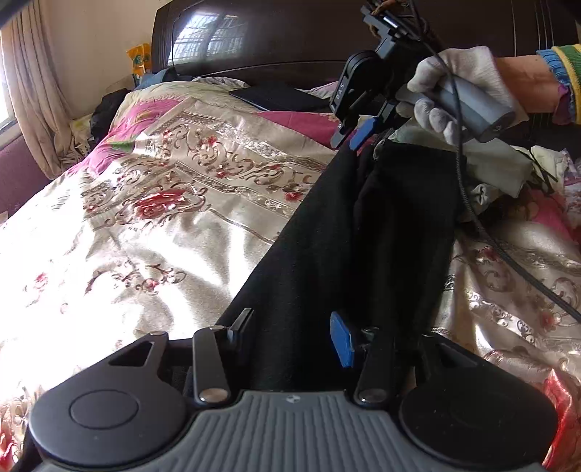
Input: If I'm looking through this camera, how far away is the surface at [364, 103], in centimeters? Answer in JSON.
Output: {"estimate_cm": 24.8}
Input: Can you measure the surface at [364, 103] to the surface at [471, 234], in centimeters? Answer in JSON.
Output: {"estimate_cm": 19.6}
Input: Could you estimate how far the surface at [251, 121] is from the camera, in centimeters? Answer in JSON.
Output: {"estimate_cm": 47.8}
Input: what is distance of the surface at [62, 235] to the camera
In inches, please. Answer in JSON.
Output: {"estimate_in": 14.8}
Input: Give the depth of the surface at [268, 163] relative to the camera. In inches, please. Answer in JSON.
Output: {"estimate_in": 17.5}
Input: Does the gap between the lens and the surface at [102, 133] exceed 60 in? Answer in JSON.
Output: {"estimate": false}
